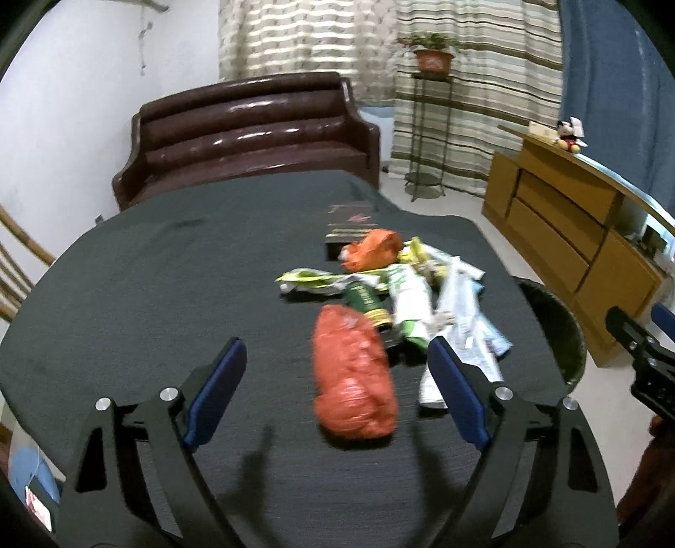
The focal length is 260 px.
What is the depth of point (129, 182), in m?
1.21
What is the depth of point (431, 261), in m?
0.21
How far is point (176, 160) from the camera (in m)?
1.54
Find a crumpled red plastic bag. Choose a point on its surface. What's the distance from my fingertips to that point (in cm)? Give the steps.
Where the fingertips would meet: at (337, 341), depth ~ 13.1 cm
Crumpled red plastic bag: at (354, 375), depth ~ 11.8 cm
Forward = object depth - fingertip depth = 11.8 - 13.1 = -1.3 cm
Right of the fingertips ~ 0.8 cm
Down from the fingertips ~ 1.4 cm
Straight-line distance = sqrt(forward**2 + right**2 + down**2) = sqrt((-1.3)**2 + 0.8**2 + 1.4**2) = 2.1 cm
